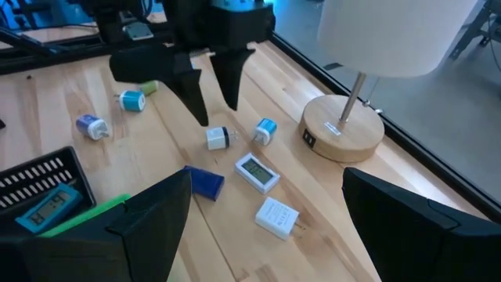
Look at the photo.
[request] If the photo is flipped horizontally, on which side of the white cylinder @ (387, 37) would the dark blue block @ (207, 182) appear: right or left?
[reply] right
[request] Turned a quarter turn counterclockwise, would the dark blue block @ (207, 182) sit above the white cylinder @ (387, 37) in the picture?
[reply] no
